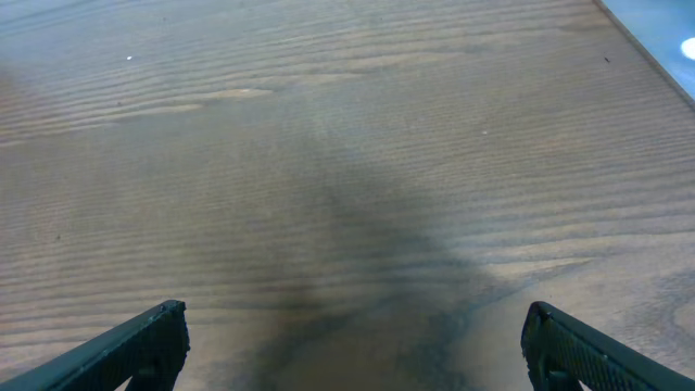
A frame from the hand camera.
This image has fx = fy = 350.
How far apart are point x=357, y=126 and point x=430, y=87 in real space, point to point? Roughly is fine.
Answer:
7 cm
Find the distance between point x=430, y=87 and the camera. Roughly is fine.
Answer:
27 cm
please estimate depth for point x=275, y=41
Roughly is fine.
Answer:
33 cm
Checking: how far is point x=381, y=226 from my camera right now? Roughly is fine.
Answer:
21 cm
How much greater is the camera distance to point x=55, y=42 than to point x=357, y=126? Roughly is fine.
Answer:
13 cm
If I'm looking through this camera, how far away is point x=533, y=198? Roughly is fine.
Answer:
21 cm
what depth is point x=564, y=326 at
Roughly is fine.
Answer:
8 cm
